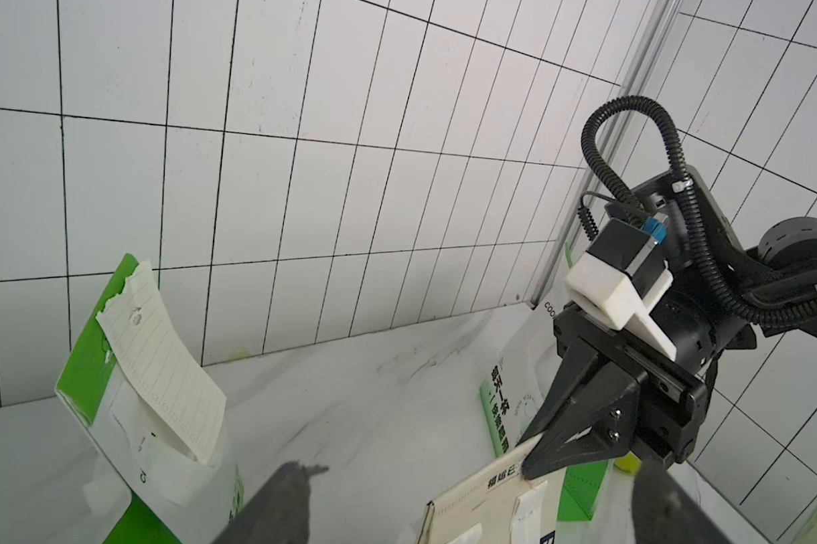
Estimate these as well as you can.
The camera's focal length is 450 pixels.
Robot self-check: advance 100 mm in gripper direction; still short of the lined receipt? yes
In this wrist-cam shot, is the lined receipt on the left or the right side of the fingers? I'm going with left.
